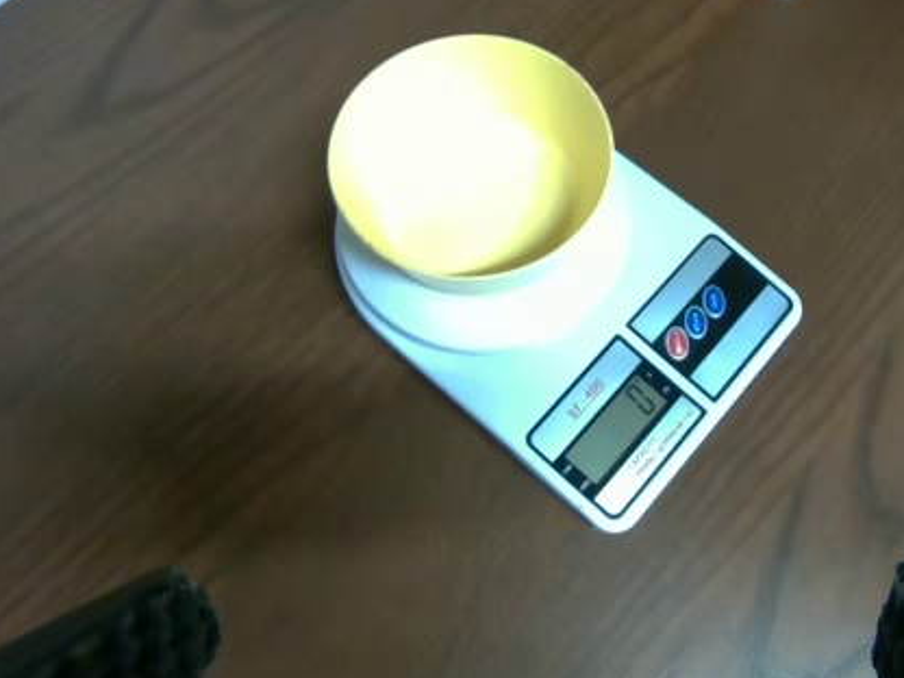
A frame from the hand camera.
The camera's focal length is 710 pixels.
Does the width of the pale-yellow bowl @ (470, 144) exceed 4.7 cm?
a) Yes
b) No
a
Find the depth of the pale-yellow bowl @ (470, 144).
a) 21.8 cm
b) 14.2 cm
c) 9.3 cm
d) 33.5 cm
d
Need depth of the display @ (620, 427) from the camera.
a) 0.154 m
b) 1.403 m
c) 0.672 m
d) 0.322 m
d
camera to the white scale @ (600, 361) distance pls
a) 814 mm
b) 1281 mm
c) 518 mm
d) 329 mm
d
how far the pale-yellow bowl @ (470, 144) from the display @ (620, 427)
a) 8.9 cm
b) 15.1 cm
b
